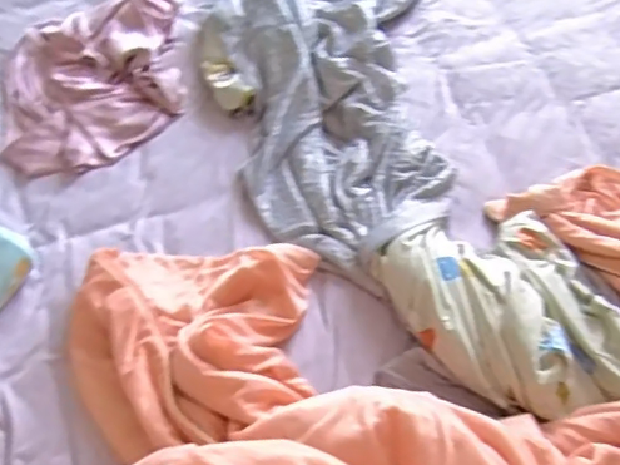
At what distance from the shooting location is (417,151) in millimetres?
1063

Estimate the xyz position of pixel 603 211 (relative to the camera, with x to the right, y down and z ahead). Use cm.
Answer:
(43.3, -3.1, 105.2)

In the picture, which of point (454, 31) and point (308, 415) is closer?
point (308, 415)

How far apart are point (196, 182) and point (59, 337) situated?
30.4 centimetres

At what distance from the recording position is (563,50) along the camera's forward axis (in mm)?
1267

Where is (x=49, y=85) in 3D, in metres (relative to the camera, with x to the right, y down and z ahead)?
(-0.421, -0.236, 1.138)

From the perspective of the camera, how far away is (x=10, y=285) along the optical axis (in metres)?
0.881

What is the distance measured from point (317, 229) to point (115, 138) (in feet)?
1.143

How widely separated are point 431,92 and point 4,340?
761 mm

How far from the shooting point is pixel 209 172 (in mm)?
1064

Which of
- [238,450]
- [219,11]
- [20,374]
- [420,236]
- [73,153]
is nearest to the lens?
[238,450]

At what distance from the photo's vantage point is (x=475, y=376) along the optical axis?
84.2cm

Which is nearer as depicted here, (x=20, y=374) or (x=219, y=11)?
(x=20, y=374)

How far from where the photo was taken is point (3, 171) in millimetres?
1046

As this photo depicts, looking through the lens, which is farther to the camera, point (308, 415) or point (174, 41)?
point (174, 41)

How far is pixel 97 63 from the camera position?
1162 millimetres

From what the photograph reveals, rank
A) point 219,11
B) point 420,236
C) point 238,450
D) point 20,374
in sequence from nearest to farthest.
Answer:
point 238,450 < point 20,374 < point 420,236 < point 219,11

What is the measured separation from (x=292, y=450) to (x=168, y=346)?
0.218 metres

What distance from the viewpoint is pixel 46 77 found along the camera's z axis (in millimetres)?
1149

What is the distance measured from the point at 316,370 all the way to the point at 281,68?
19.55 inches

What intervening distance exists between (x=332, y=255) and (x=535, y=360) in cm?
29.8

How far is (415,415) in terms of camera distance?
2.459 feet

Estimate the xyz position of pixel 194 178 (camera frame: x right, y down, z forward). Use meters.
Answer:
(-0.173, -0.081, 1.057)
